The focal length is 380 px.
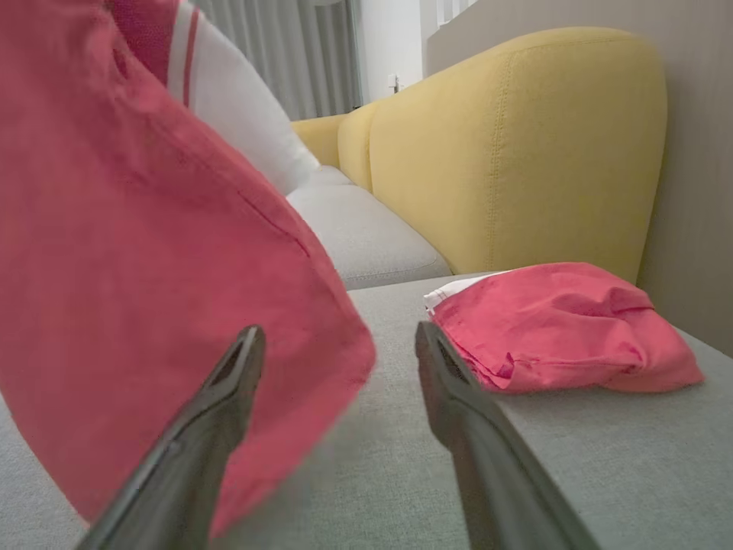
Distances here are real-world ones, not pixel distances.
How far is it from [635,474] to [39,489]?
36.9 centimetres

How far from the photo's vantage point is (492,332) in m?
0.319

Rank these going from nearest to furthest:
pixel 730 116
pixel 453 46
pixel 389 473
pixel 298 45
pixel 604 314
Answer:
pixel 389 473 < pixel 604 314 < pixel 730 116 < pixel 453 46 < pixel 298 45

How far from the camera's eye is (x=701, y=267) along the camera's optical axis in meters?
0.600

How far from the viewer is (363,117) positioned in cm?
176.0

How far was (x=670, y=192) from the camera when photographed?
0.637 m

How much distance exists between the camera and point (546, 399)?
10.69 inches

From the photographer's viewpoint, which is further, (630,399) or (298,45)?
(298,45)

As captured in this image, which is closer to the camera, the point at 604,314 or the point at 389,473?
the point at 389,473

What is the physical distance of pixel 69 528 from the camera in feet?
0.614

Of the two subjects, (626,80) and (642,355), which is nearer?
(642,355)

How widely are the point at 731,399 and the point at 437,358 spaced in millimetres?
304

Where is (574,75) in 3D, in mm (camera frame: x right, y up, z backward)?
(293, 282, -570)

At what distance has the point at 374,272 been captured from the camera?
0.666 m

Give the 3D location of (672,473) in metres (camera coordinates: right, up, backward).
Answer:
(0.175, -0.113, -0.213)

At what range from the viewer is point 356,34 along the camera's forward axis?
3237 mm

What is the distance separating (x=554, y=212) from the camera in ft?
2.043

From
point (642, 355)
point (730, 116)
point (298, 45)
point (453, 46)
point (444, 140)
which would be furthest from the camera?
point (298, 45)

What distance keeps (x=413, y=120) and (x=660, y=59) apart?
1.582 feet

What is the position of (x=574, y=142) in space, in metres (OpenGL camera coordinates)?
(0.306, 0.194, -0.591)

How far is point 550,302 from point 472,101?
1.444 ft

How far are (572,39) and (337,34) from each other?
3.285 m

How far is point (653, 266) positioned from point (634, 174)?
0.559 ft
